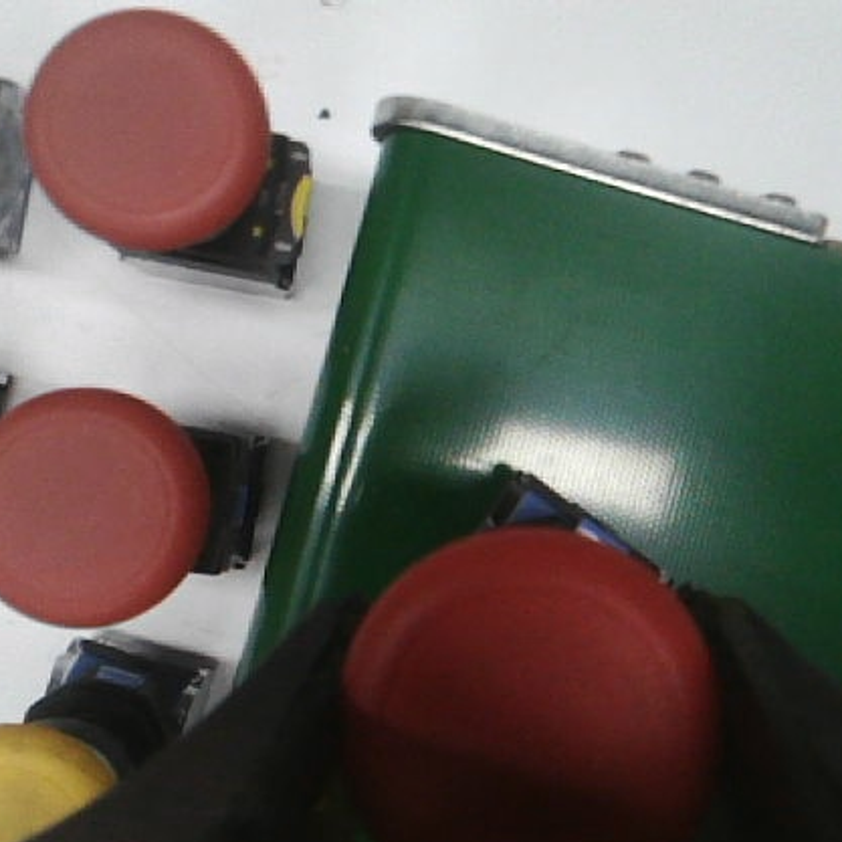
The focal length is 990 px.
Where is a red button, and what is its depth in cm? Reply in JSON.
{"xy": [83, 485], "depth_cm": 15.6}
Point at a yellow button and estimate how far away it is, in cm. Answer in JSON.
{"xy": [3, 782], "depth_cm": 15.5}
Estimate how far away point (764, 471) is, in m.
0.174
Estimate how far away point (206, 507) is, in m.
0.162
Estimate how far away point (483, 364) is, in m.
0.169
